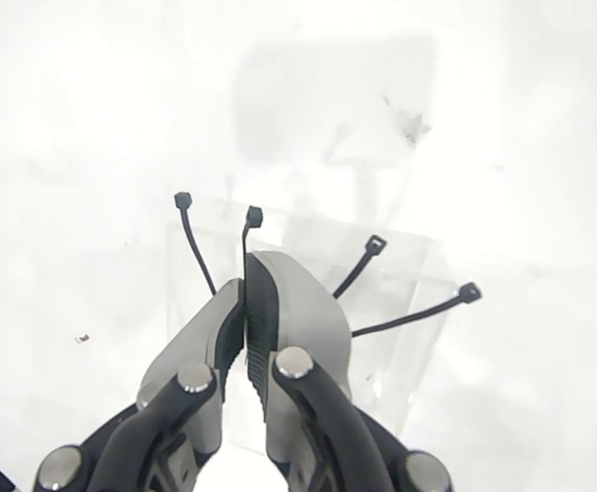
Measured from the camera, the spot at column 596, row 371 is 0.149 meters away.
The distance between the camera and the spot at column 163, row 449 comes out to 0.068 meters.
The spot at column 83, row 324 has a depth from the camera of 0.200 meters.
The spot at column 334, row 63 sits 0.137 meters from the camera.
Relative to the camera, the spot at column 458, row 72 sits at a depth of 0.132 meters.
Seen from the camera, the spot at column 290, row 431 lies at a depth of 0.084 meters.
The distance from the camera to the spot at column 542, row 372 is 0.154 meters.
